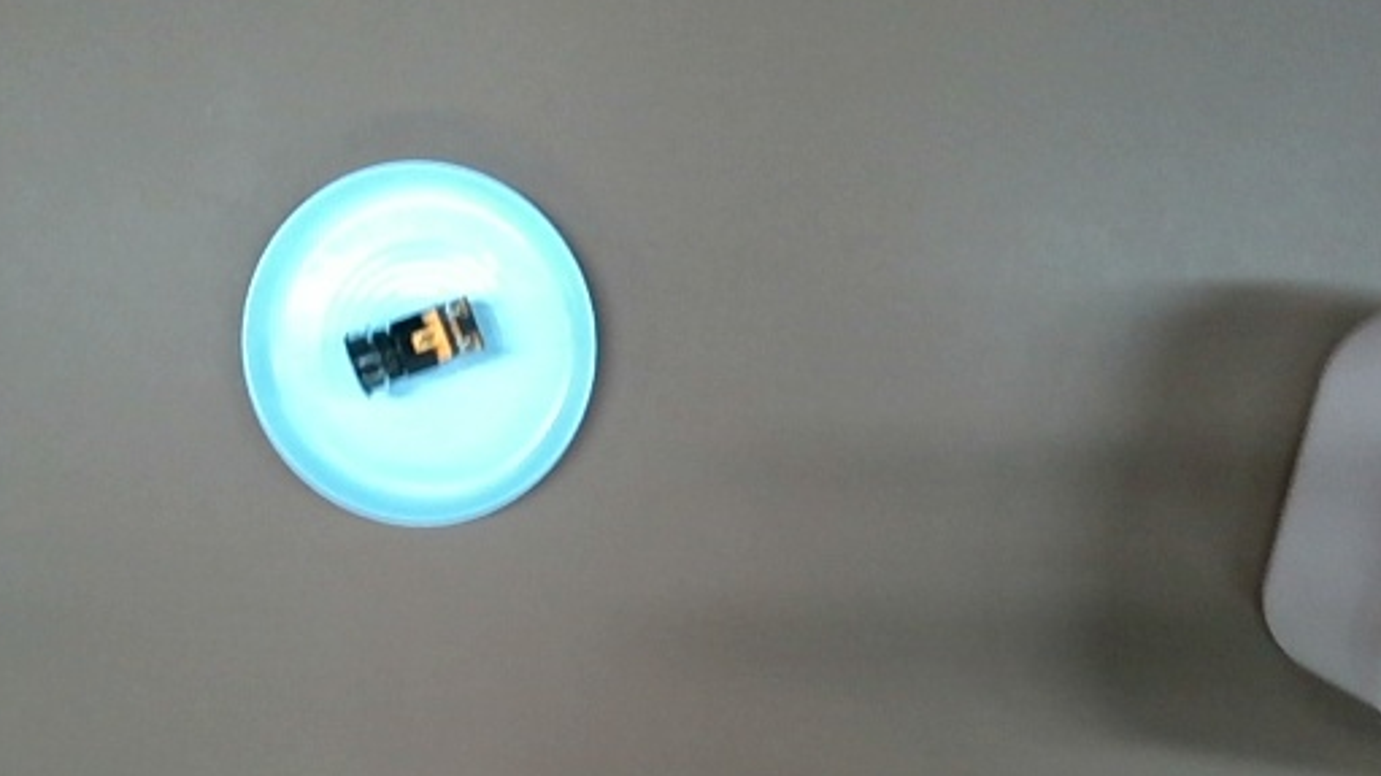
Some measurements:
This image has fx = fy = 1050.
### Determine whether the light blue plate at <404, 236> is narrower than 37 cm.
yes

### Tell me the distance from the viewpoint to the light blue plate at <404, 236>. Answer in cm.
approximately 54.3 cm

